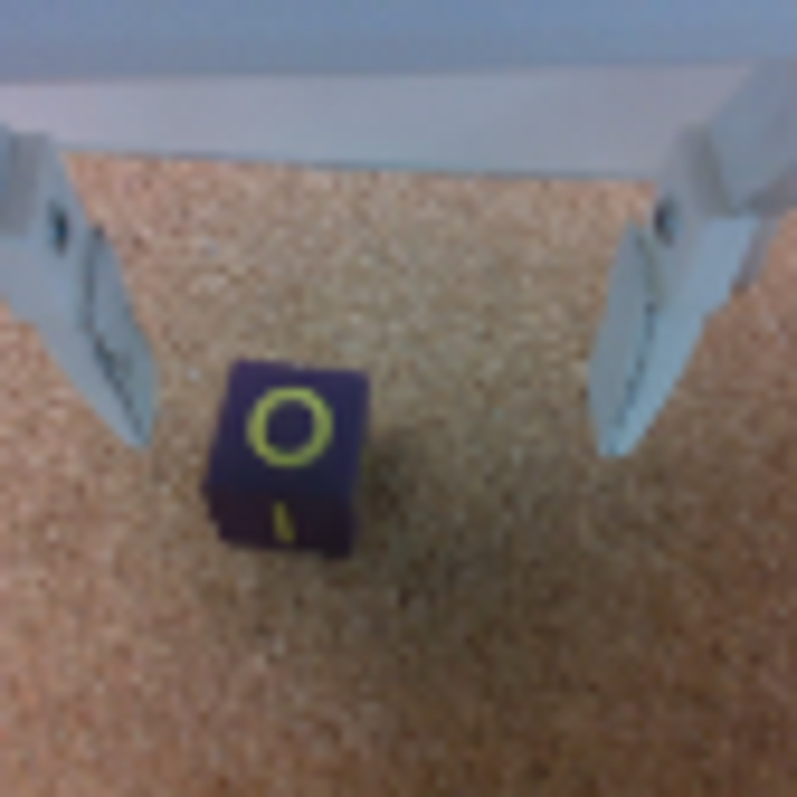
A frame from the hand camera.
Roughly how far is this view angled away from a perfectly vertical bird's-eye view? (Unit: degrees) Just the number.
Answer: 32
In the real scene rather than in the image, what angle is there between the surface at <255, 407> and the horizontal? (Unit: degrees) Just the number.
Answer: 2
